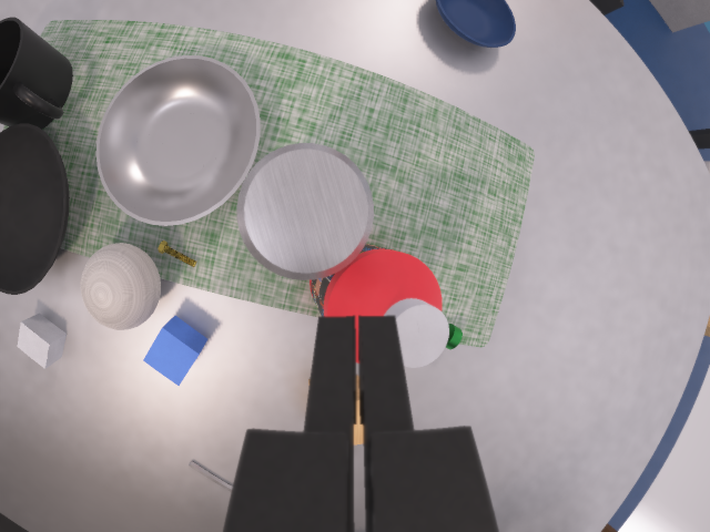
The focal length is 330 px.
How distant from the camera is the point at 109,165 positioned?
0.20 meters

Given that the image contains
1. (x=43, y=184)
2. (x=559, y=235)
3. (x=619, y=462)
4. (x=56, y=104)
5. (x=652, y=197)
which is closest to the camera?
(x=56, y=104)

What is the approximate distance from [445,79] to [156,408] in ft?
1.40

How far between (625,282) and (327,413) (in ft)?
1.71

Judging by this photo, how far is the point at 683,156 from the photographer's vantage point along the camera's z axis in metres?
0.42

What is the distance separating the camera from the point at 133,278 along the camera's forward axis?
192 millimetres

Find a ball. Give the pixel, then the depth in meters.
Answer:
[120, 286], 0.184 meters

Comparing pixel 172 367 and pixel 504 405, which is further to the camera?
pixel 504 405

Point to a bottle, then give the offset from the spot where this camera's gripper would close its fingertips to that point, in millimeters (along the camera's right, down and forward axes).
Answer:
(388, 295), offset (16, -8, 54)

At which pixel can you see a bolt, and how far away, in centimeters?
[175,254], 24.1 centimeters

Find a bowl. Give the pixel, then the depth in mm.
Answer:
(178, 140), 232 mm

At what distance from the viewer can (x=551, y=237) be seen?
33.5 cm

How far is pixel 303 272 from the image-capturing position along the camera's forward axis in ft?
0.50

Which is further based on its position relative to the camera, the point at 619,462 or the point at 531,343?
the point at 619,462

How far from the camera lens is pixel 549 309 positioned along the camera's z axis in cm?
34.7

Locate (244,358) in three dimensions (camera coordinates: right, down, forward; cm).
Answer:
(-9.7, 8.2, 27.3)

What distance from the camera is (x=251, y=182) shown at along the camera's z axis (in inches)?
5.59

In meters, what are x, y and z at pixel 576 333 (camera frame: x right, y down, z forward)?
(0.294, 0.089, 0.366)

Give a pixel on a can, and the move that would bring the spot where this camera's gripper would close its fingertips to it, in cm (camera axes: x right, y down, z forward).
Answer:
(305, 211), offset (-2.3, -4.7, 4.3)

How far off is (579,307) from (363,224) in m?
0.36

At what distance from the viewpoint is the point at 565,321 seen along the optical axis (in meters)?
0.36

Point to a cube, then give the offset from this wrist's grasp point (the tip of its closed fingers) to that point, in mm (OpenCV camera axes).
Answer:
(175, 349), offset (-139, 42, 118)

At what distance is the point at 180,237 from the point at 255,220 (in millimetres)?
143
